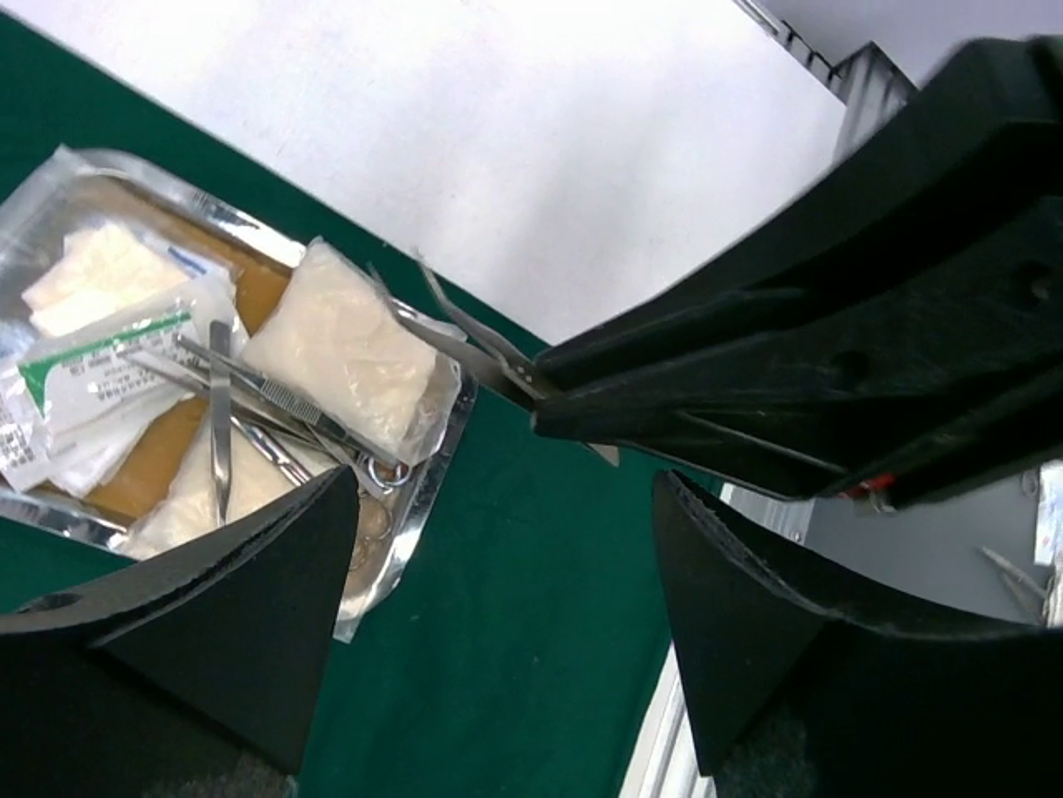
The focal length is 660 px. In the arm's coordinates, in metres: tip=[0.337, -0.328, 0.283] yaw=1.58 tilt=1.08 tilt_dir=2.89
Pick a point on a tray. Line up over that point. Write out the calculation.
Tray: at (123, 187)
Going straight down, the gripper lands at: (331, 487)
Error right in the picture ≈ -0.117 m
Error up in the picture ≈ 0.152 m
Picture right, in the arm's axes = (cos(yaw), sin(yaw)) = (cos(1.58), sin(1.58)) = (-0.009, 1.000)
Picture up, in the arm's axes = (-sin(yaw), cos(yaw)) = (-1.000, -0.009)
Move = error right × picture right + error up × picture up = -0.117 × (-0.009, 1.000) + 0.152 × (-1.000, -0.009) = (-0.151, -0.118) m
Target = tip + move = (0.337, -0.328) + (-0.151, -0.118) = (0.186, -0.446) m
Length of the move = √((-0.151)² + (-0.118)²) = 0.192 m
Lined up already (within 0.02 m)? 0.192 ≥ 0.02, so no
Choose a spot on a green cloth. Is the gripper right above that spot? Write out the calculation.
Green cloth: at (500, 677)
Going straight down, the gripper lands at: (331, 487)
Error right in the picture ≈ 0.112 m
Error up in the picture ≈ -0.119 m
Picture right, in the arm's axes = (cos(yaw), sin(yaw)) = (cos(1.58), sin(1.58)) = (-0.009, 1.000)
Picture up, in the arm's axes = (-sin(yaw), cos(yaw)) = (-1.000, -0.009)
Move = error right × picture right + error up × picture up = 0.112 × (-0.009, 1.000) + (-0.119) × (-1.000, -0.009) = (0.118, 0.113) m
Target = tip + move = (0.337, -0.328) + (0.118, 0.113) = (0.455, -0.215) m
Length of the move = √(0.118² + 0.113²) = 0.163 m
Lined up (within 0.02 m)? 0.163 ≥ 0.02, so no
